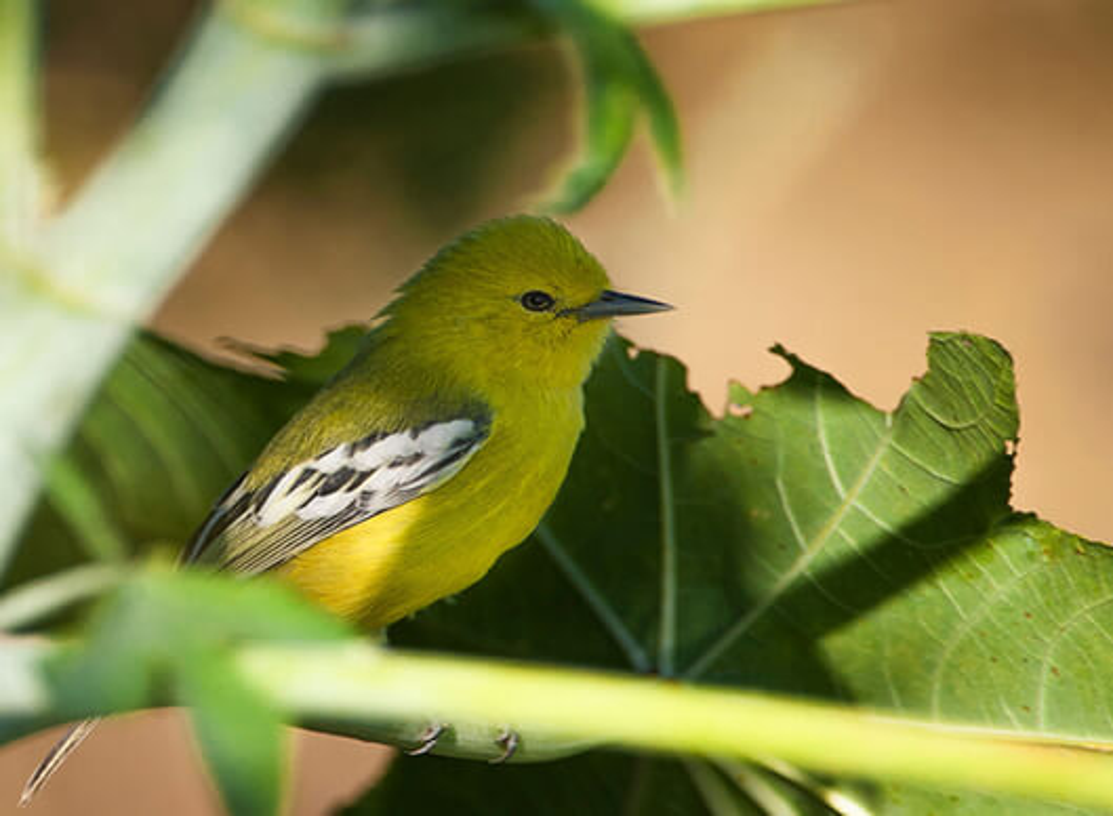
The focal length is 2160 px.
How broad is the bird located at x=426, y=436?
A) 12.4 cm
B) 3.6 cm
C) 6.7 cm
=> B
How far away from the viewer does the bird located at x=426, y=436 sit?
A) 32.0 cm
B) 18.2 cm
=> A
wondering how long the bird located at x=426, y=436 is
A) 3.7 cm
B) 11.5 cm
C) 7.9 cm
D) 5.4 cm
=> B
